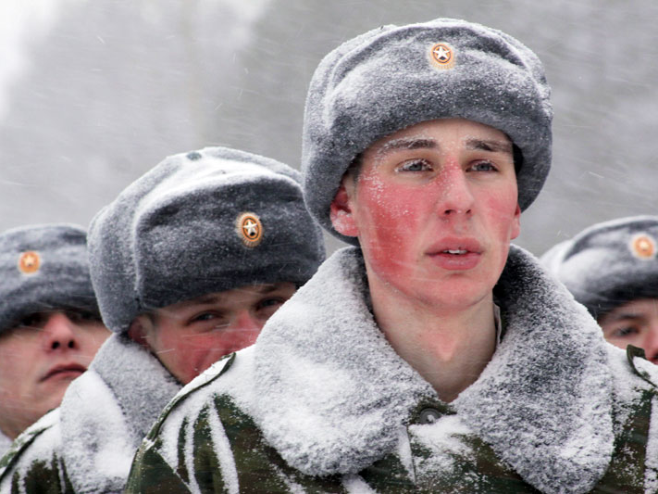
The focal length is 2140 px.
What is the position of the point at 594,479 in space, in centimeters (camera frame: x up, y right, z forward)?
(-53, 61, 488)

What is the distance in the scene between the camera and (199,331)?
786 centimetres

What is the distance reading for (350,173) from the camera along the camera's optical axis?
5.89 m

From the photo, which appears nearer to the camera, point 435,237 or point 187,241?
point 435,237

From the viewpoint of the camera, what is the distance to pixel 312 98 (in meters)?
5.98

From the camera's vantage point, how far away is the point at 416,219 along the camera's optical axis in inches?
216

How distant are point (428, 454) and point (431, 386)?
404 millimetres

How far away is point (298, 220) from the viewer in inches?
319

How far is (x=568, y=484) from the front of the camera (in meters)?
4.88

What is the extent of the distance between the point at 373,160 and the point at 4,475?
2.44 meters

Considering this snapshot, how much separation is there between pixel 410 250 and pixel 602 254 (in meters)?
4.41

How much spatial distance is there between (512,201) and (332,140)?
0.50 m

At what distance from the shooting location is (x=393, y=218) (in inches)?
218

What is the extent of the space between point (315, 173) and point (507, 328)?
699 mm

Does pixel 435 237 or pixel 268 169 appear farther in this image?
pixel 268 169

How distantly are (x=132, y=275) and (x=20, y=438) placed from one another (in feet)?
2.35

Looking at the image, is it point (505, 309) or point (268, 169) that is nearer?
point (505, 309)

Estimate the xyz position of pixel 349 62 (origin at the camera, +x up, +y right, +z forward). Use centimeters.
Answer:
(49, 5, 568)

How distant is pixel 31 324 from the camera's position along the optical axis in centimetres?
977

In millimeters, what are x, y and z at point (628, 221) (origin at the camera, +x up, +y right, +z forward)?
(116, 1388, 9892)

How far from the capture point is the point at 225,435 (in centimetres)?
538
